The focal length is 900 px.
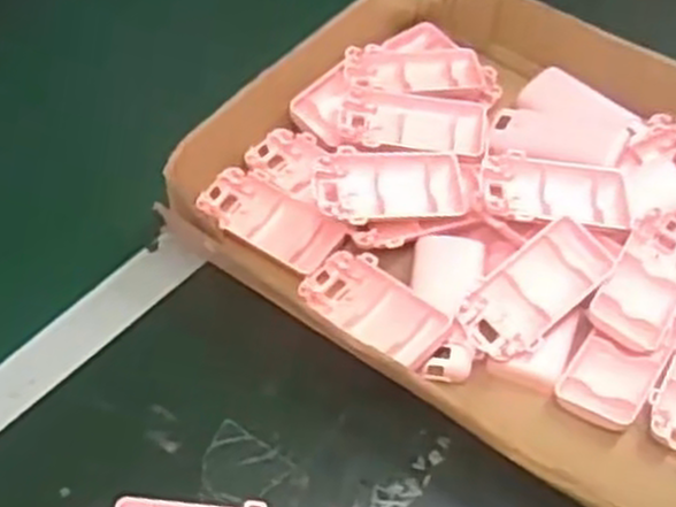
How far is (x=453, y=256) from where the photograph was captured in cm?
55.8

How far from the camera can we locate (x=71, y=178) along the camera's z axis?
0.867 metres

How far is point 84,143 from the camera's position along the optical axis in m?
0.875

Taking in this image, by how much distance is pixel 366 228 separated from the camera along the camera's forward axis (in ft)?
1.850

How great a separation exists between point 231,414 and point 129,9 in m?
0.542

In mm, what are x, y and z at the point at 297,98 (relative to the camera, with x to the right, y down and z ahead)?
(-29, -105, 640)

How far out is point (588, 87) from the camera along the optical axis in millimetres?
668

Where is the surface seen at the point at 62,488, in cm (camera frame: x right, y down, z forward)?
(-14.8, 12.5, 46.2)

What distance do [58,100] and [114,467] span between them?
18.93 inches

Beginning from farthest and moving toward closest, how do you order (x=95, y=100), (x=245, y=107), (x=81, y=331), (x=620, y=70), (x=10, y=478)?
(x=95, y=100) → (x=620, y=70) → (x=245, y=107) → (x=81, y=331) → (x=10, y=478)

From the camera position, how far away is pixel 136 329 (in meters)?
0.537

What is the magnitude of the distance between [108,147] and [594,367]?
0.554 m

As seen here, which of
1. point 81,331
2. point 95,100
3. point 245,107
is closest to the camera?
point 81,331

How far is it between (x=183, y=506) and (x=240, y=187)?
230 mm

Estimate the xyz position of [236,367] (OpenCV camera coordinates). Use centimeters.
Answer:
(-6.0, 6.8, 52.2)

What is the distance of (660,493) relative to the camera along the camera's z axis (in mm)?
484

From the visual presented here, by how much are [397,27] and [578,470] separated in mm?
364

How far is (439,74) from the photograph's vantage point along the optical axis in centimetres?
66.3

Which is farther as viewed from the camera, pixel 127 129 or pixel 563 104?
pixel 127 129

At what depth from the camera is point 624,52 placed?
666 millimetres

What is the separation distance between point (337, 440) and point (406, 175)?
181 millimetres

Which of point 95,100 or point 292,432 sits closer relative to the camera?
point 292,432

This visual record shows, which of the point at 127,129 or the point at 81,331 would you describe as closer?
the point at 81,331
